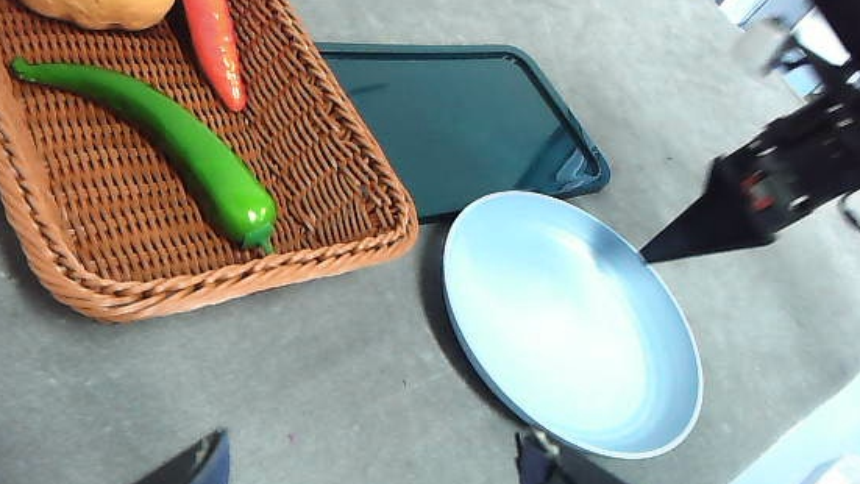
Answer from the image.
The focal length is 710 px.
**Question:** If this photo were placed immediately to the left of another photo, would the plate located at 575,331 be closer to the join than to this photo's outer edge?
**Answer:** yes

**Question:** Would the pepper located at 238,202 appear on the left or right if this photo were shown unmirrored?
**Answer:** left

